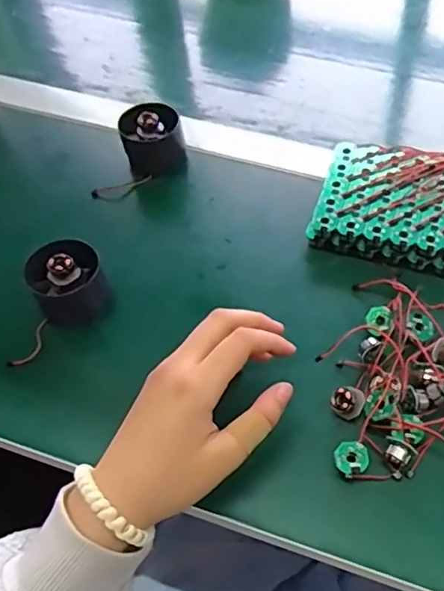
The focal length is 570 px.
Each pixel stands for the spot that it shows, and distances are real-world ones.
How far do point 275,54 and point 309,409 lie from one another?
3.473 ft

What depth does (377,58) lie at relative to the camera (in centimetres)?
63.4

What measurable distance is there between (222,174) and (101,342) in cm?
17.4

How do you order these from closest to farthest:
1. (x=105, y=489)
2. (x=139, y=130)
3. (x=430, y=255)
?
(x=105, y=489), (x=430, y=255), (x=139, y=130)

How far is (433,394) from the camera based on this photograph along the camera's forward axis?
0.344m

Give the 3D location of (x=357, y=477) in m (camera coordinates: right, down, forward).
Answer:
(0.082, 0.110, 0.325)

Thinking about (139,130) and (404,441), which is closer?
(404,441)

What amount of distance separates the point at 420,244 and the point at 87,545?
0.300 meters

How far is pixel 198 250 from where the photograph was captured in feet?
1.520

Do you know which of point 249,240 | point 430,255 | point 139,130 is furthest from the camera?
point 139,130

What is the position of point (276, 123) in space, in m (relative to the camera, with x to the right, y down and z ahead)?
(0.055, -0.161, 0.563)

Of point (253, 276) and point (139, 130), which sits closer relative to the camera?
point (253, 276)

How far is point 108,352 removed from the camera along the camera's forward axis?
423mm

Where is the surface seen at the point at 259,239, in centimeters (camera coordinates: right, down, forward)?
(3.2, -4.3, 46.3)

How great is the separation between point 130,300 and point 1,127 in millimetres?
270

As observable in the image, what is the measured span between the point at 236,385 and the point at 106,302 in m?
0.117

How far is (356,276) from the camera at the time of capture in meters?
0.434

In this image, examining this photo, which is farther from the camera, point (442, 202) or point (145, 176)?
point (145, 176)

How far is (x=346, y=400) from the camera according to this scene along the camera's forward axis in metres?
0.349

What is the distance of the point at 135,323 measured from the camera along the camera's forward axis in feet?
1.406

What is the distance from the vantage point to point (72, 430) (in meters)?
0.404

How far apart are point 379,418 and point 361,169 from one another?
0.219 m

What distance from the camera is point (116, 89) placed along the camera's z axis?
64.2cm
